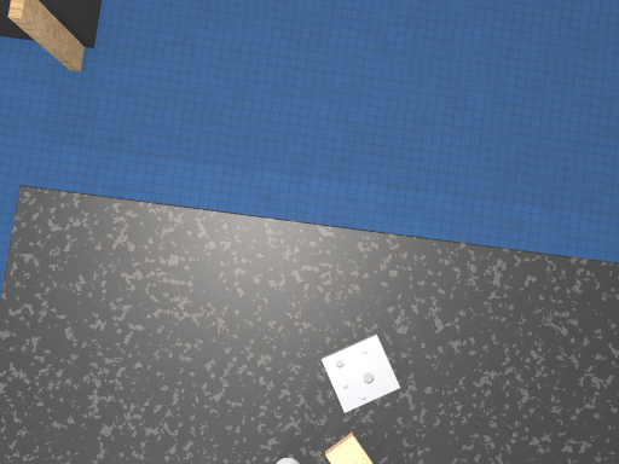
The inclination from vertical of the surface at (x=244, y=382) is 90 degrees.
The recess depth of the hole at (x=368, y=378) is 0.7cm.
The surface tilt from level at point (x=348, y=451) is 0 degrees.
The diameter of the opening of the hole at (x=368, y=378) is 1.3cm.
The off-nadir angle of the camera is 4 degrees.
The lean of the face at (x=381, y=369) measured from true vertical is 90 degrees.
